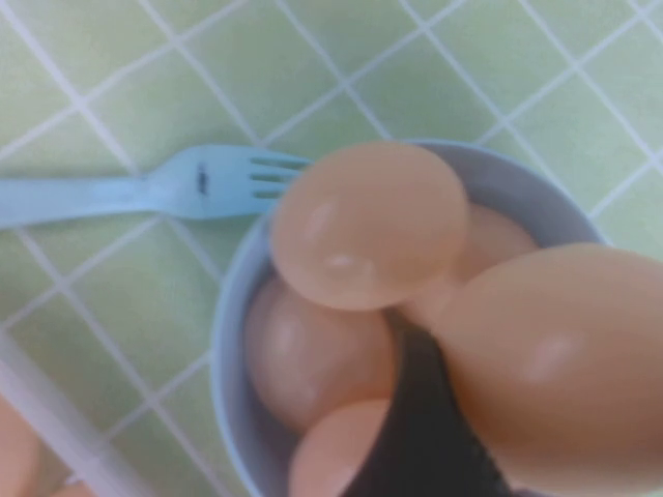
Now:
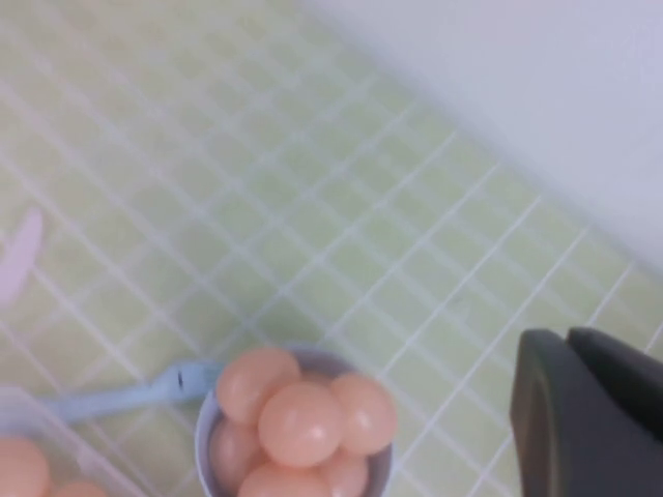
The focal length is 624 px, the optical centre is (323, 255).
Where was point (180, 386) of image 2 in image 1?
[202, 191]
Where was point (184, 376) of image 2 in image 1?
[212, 173]
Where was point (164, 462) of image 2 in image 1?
[159, 329]
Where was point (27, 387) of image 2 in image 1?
out of view
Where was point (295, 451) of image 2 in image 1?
hidden
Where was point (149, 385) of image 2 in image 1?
[143, 179]
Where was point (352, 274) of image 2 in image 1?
[562, 14]
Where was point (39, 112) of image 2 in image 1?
out of view
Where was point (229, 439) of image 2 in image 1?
[285, 326]
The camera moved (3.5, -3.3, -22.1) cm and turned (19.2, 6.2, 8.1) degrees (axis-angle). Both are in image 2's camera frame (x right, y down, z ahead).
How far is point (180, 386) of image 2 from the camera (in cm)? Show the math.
Same point in image 1: (202, 191)
Lens distortion: small
With the camera's turn undone = (202, 191) rotated by (-19.2, -6.2, -8.1) degrees = (132, 428)
Disparity in x = 132 − 180 = -48 px
Pixels from centre = 132 − 323 = -191 px
Depth = (focal length × move right − pixels from centre × move ahead) ÷ disparity = (624 × 3.5 − (-191) × (-22.1)) ÷ (-48) = (2184 − 4221.1) ÷ (-48) = -2037.1 ÷ (-48) = 42.4 cm
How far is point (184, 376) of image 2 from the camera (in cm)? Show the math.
Same point in image 1: (212, 173)
Lens distortion: small
With the camera's turn undone = (212, 173) rotated by (-19.2, -6.2, -8.1) degrees = (142, 407)
Disparity in x = 142 − 184 = -42 px
Pixels from centre = 142 − 323 = -181 px
Depth = (focal length × move right − pixels from centre × move ahead) ÷ disparity = (624 × 3.5 − (-181) × (-22.1)) ÷ (-42) = (2184 − 4000.1) ÷ (-42) = -1816.1 ÷ (-42) = 43.2 cm
